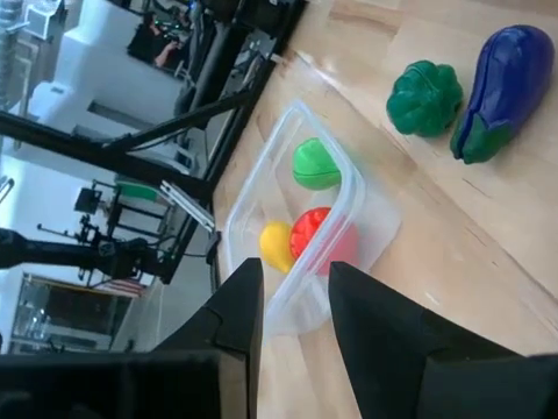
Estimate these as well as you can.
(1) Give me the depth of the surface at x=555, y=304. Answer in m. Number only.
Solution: 0.181
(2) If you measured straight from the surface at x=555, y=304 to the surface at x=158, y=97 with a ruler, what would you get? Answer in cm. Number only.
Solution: 497.3
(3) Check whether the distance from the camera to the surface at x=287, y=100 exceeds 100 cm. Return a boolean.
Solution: False
